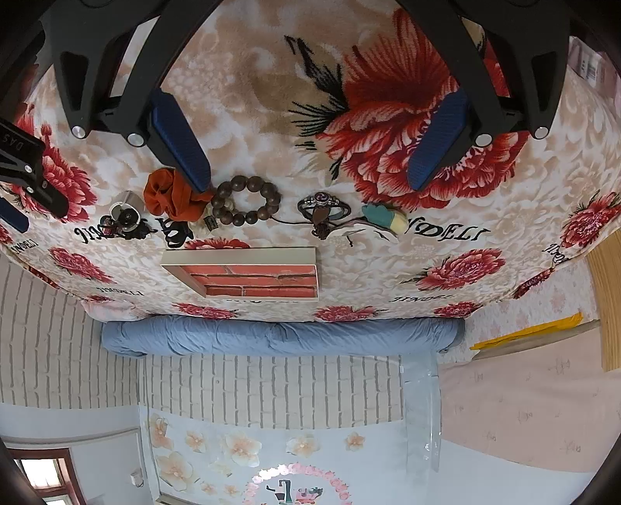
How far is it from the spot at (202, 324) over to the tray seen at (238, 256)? 77.2 centimeters
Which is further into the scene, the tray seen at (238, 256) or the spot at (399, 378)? the spot at (399, 378)
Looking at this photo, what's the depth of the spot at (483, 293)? 77.1 centimeters
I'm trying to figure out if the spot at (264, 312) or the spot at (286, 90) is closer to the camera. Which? the spot at (286, 90)
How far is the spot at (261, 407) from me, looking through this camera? 126.2 centimeters
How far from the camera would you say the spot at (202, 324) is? 102.9 centimeters
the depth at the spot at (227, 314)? 98.8 centimeters
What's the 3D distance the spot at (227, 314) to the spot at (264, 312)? 19.9 centimeters
